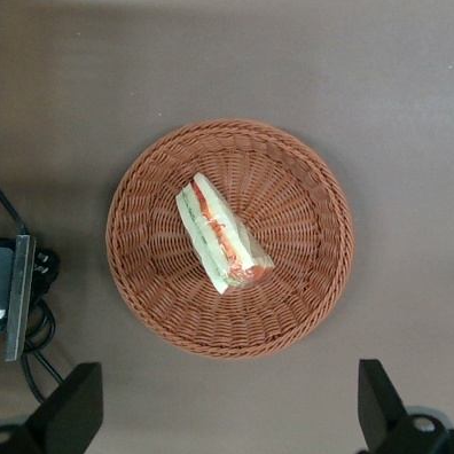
(1) Not the length, the width: how wide is the basket near (303, 297)? (Unit: cm) Tell me briefly.
Solution: About 29.6 cm.
(2) I need to know which is nearer the camera, the basket near (303, 297) or the sandwich near (220, 236). Tell me briefly.
Solution: The sandwich, by the look of it.
(3) Quick check: how far is the basket near (303, 297) from the sandwich near (220, 236)? (Unit: cm) Answer in a sentence.
Solution: They're about 15.4 cm apart.
